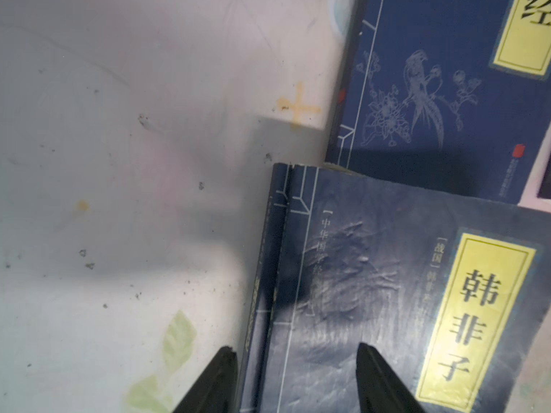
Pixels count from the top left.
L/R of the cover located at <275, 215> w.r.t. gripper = left
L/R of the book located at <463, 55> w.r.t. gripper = right
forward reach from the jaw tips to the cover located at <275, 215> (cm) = 4.3
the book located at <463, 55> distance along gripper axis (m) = 0.098
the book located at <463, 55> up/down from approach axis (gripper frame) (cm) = up 10.0
